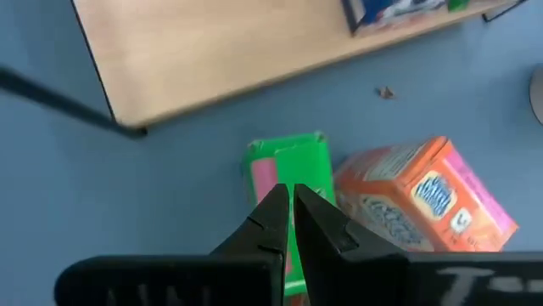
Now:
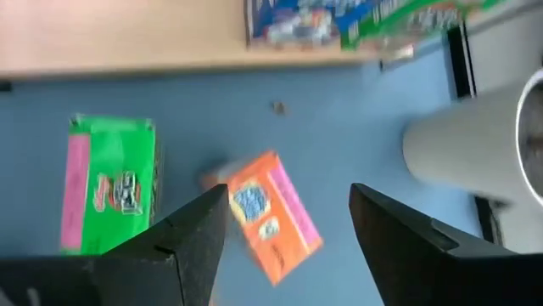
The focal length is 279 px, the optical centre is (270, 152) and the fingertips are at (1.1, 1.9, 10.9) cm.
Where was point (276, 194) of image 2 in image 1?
[459, 182]
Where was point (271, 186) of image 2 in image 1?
[452, 174]
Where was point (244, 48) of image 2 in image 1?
[350, 38]
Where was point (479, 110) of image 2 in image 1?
out of view
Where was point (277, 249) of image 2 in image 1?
[473, 240]
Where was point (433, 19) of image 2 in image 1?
out of view
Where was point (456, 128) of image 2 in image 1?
out of view
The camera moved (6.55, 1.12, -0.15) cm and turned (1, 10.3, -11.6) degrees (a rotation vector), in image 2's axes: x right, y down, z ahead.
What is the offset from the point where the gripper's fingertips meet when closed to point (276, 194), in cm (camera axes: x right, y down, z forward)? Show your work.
Same point in image 1: (459, 182)
Lens distortion: small
Without the rotation = (459, 182) rotated by (-1, -10.3, 11.6) degrees = (385, 213)
Disparity in x = 385 - 276 = 109 px
Pixels from centre = 385 - 270 = 115 px
Depth = (focal length * move right - pixels from centre * move ahead) / disparity = (279 * 6.55 - 115 * (-0.15)) / 109 = (1827.45 - (-17.25)) / 109 = 1844.7 / 109 = 16.9 cm
Right of the camera = (x - centre x) * depth / focal length = (276 - 270) * 16.9 / 279 = 0.4 cm
Down from the camera = (y - centre y) * depth / focal length = (194 - 152) * 16.9 / 279 = 2.5 cm
From the fingertips = (right, down, depth) - fingertips = (0.4, 2.5, 16.9) - (1.1, 1.9, 10.9) = (-0.7, 0.6, 6.0) cm
Between the fingers? no
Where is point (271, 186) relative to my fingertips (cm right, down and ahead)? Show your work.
Same point in image 1: (452, 174)
Lens distortion: small
Without the rotation = (452, 174) rotated by (-1, -10.3, 11.6) degrees = (380, 205)
Disparity in x = 380 - 271 = 109 px
Pixels from centre = 380 - 270 = 110 px
Depth = (focal length * move right - pixels from centre * move ahead) / disparity = (279 * 6.55 - 110 * (-0.15)) / 109 = (1827.45 - (-16.5)) / 109 = 1843.95 / 109 = 16.9 cm
Right of the camera = (x - centre x) * depth / focal length = (271 - 270) * 16.9 / 279 = 0.1 cm
Down from the camera = (y - centre y) * depth / focal length = (186 - 152) * 16.9 / 279 = 2.1 cm
From the fingertips = (right, down, depth) - fingertips = (0.1, 2.1, 16.9) - (1.1, 1.9, 10.9) = (-1.0, 0.2, 6.0) cm
Between the fingers? no
